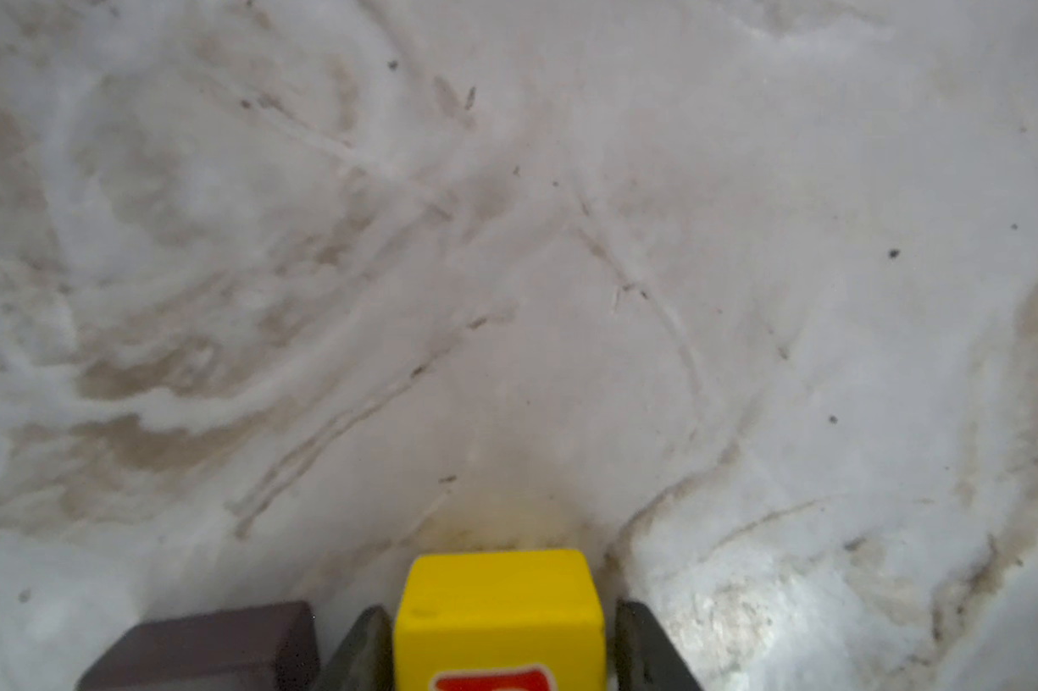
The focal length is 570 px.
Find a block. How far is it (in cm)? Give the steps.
Location: (499, 624)
Endpoints: (397, 677), (605, 674)
Apparent span = √((605 − 397)² + (677 − 674)²) = 208 px
Real span ≈ 2.8 cm
Distance = focal length × real span ÷ apparent span = 570 × 2.8 ÷ 208 = 7.7 cm
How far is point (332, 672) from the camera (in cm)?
7.9
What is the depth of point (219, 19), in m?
0.09
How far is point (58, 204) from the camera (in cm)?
9.2
